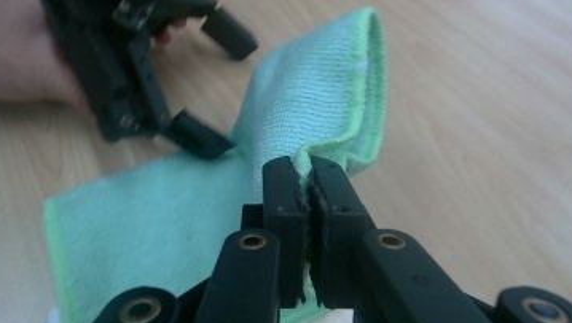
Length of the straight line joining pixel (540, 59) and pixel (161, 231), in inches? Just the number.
12.7
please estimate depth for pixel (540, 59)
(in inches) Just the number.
11.6
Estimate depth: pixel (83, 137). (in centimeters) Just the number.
23.1
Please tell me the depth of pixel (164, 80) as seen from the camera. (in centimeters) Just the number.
26.4
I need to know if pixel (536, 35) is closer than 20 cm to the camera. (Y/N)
N
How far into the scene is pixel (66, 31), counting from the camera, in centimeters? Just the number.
17.1
